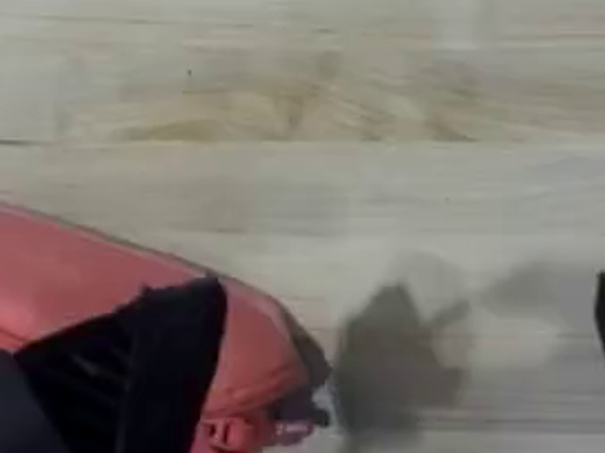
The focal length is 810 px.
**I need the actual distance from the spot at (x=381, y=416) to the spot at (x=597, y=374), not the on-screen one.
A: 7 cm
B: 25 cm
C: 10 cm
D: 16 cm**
C: 10 cm

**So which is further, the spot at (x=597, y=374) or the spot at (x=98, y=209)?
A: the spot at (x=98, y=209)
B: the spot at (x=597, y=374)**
A: the spot at (x=98, y=209)

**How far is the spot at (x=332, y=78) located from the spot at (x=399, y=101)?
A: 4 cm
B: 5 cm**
A: 4 cm

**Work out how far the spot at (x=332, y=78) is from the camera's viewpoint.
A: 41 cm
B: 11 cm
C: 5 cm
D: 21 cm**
A: 41 cm

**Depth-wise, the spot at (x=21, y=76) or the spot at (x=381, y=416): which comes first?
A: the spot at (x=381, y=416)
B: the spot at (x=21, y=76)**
A: the spot at (x=381, y=416)

